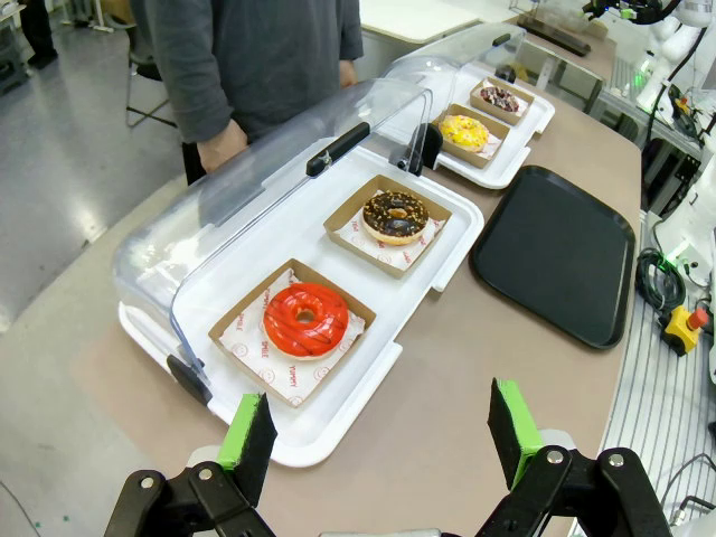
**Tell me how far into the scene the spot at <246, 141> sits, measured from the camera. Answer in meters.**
0.725 m from the camera.

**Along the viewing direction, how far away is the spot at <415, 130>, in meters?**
Close to 0.570 m.

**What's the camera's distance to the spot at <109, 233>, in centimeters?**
167.8 cm.

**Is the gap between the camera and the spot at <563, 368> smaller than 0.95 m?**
yes

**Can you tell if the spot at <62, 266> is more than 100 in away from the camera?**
no

